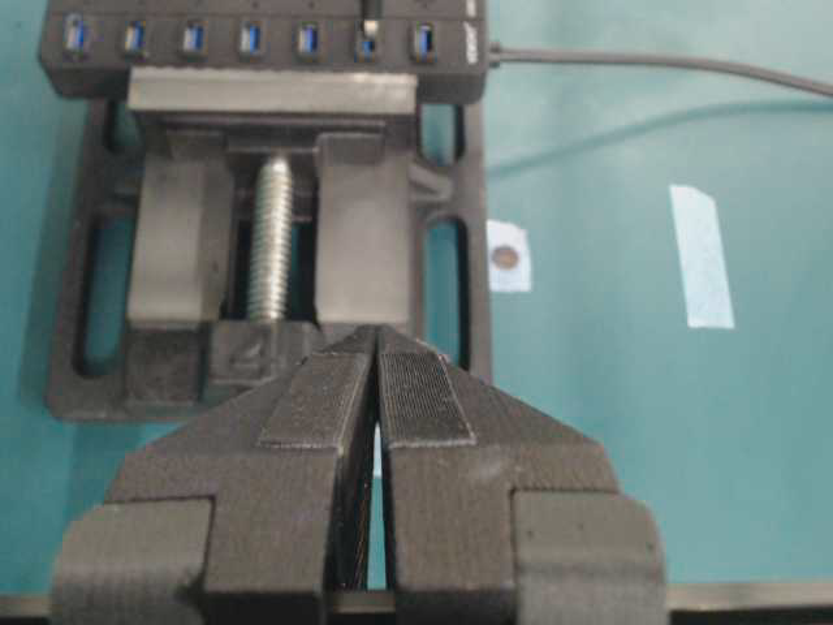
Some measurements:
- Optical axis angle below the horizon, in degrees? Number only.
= 69
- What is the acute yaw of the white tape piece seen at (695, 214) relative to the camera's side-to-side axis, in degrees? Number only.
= 89
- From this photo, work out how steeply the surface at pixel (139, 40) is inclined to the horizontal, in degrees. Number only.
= 2
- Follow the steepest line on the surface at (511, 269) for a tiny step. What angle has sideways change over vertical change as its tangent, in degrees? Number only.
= 89
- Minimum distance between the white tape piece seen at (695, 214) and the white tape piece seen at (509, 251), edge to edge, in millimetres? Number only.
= 59
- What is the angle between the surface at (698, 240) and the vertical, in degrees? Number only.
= 90
